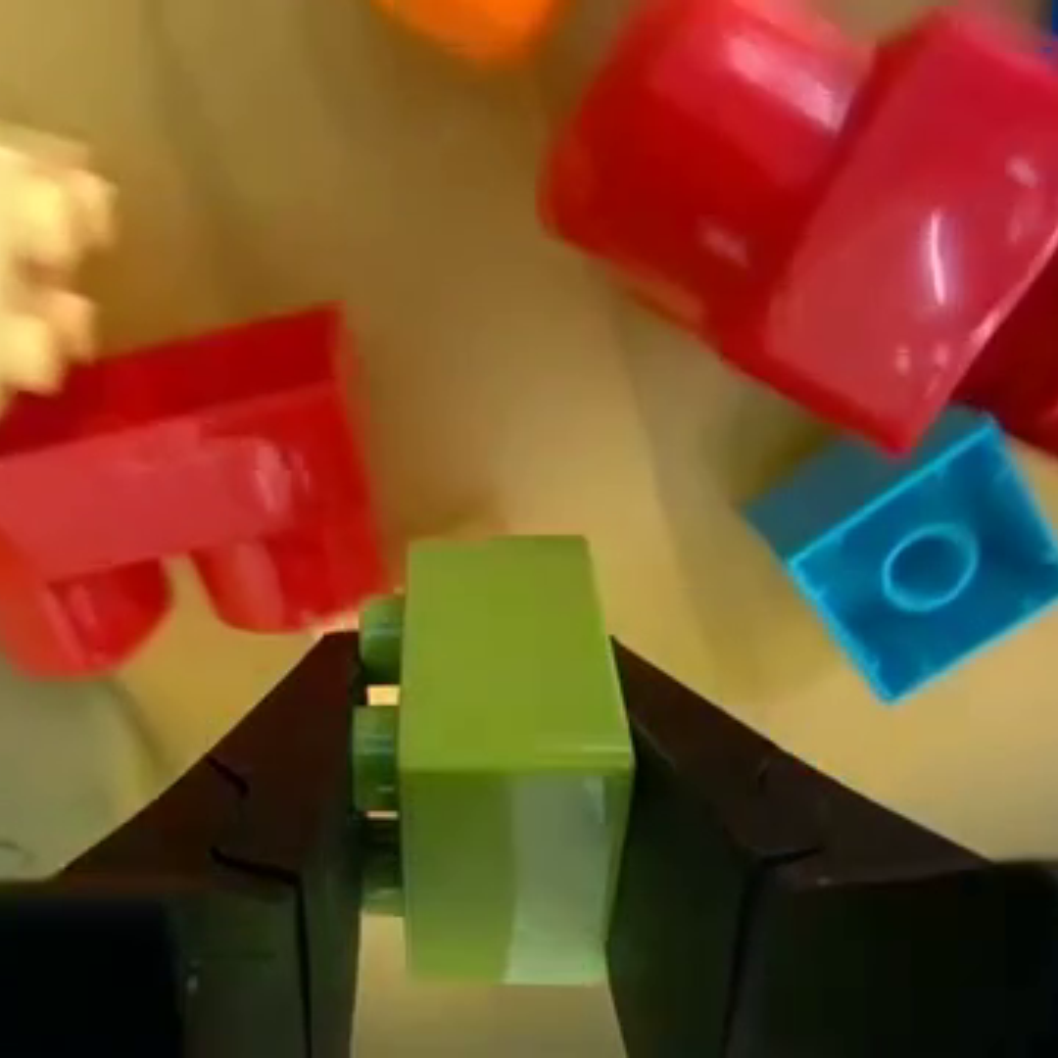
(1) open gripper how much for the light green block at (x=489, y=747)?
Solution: ~1.9 cm.
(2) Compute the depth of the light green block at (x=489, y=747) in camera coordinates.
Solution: ~7.8 cm.
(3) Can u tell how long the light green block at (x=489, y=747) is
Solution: ~4.4 cm.
